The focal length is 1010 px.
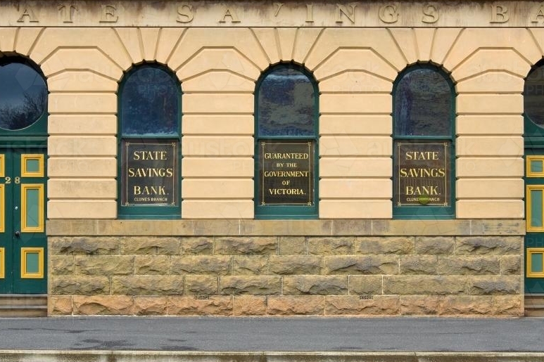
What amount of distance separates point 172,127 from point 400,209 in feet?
14.5

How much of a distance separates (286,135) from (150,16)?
326cm

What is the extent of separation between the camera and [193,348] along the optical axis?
1347 centimetres

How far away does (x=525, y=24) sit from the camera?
18328 millimetres

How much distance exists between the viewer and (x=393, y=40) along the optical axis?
719 inches

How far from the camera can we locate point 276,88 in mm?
18447

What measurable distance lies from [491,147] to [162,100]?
6069 millimetres

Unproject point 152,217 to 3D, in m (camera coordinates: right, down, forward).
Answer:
(-2.18, 0.67, 18.37)

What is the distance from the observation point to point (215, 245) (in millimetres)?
18182

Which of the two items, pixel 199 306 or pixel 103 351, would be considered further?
pixel 199 306

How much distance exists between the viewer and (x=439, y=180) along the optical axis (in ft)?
60.7

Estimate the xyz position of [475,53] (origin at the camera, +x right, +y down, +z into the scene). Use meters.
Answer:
(3.71, -2.34, 18.32)

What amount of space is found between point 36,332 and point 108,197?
3545 mm

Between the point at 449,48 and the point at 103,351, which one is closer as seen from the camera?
the point at 103,351

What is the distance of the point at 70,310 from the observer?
18118mm

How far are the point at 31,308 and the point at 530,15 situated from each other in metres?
10.6

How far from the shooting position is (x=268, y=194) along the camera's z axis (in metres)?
18.4

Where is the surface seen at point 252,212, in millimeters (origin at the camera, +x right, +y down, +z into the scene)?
(-343, 572, 18176)

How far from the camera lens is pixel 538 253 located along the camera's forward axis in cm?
1876

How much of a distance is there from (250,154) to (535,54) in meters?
5.51

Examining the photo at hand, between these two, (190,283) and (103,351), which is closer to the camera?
(103,351)
